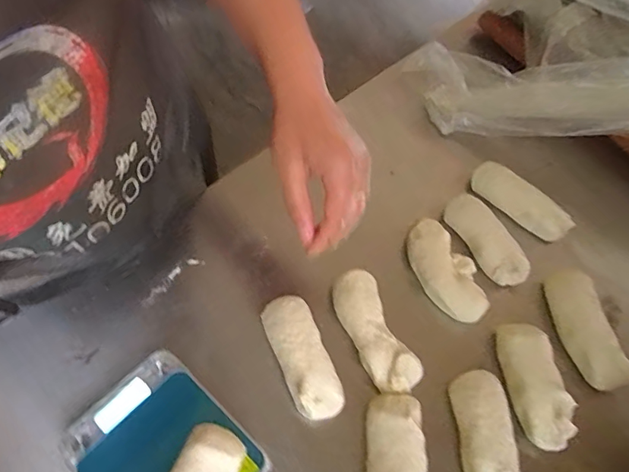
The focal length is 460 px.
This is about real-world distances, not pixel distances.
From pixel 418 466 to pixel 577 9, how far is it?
0.57 meters

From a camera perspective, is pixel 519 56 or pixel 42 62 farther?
pixel 519 56

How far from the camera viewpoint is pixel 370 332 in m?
0.41

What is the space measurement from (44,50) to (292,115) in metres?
0.18

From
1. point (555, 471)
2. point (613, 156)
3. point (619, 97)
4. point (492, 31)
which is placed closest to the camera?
point (555, 471)

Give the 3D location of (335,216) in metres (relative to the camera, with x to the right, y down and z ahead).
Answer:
(0.015, -0.014, 0.339)

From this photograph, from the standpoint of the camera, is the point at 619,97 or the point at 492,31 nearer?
the point at 619,97

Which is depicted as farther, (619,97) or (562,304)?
(619,97)

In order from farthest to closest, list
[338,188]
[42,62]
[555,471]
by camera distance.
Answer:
1. [555,471]
2. [338,188]
3. [42,62]

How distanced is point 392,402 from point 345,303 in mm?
93

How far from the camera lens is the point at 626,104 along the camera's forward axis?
1.736 feet

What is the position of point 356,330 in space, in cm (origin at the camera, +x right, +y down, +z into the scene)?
(3.7, 8.5, 42.0)

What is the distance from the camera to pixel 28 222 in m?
0.23

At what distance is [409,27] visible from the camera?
189.3cm

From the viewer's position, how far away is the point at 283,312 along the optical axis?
405 mm

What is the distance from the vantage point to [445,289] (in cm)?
44.9

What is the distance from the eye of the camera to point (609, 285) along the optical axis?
1.637ft

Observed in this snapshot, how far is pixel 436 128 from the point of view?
1.944 ft

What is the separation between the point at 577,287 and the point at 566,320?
0.122 ft

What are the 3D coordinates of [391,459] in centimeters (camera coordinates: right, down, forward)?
(5.8, 17.0, 35.8)

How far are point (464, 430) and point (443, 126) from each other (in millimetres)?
352

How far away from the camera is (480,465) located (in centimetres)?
37.0

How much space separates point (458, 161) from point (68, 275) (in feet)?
1.44
